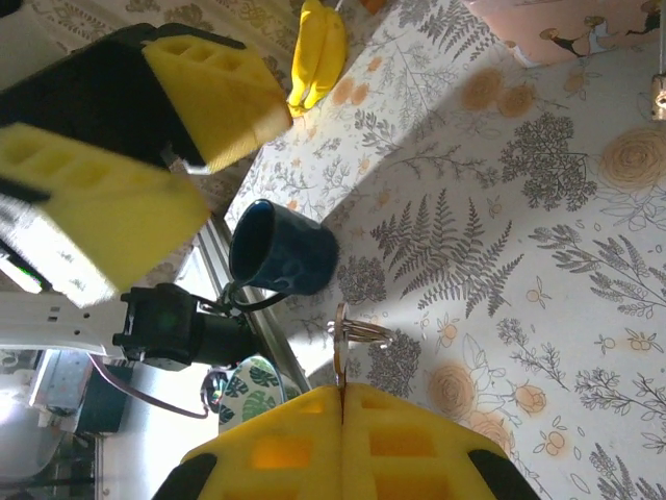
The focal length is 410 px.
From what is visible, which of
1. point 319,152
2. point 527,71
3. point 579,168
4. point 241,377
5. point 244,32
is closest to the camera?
point 579,168

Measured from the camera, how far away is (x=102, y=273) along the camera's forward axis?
0.115 meters

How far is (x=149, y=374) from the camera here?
766 millimetres

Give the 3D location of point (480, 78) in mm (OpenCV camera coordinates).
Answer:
(127, -151, 356)

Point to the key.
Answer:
(340, 351)

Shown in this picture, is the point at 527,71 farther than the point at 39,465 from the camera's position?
No

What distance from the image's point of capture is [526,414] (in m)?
0.253

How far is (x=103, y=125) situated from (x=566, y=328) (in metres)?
0.270

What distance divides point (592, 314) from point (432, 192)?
0.165 m

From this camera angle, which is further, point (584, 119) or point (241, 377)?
point (241, 377)

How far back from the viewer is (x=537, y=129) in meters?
0.301

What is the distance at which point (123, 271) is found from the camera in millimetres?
117

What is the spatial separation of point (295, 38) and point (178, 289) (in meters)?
0.466

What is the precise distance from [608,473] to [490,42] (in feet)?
1.106

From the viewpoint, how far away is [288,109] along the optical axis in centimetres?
15.0

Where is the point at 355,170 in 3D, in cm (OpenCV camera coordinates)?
(2.2, -8.9, 45.7)

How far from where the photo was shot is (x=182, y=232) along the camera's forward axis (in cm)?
11.8

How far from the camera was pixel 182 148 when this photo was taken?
0.179 m
